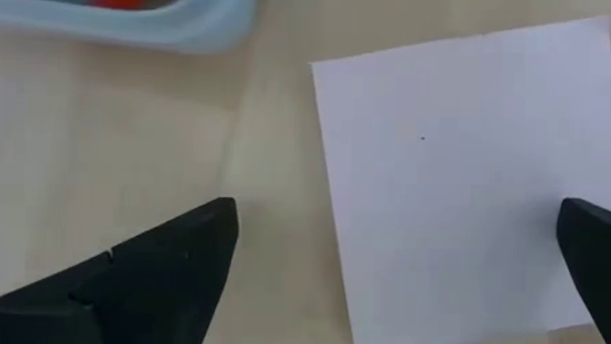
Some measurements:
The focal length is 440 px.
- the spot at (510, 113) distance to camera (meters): 0.103
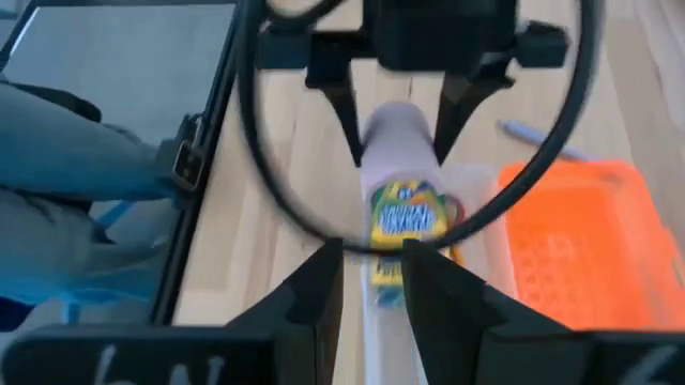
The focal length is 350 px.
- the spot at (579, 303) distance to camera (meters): 0.320
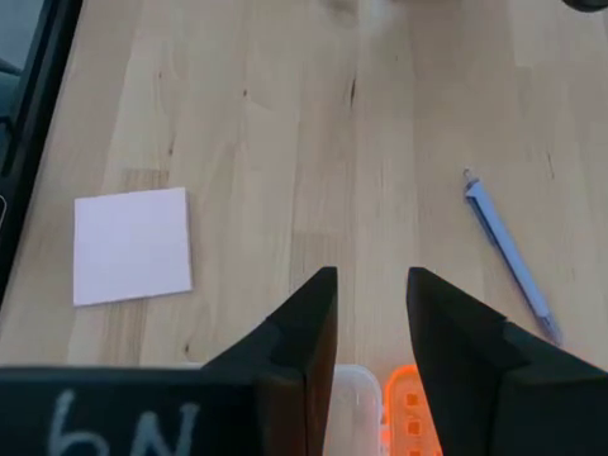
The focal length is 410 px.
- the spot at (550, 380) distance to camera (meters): 0.049
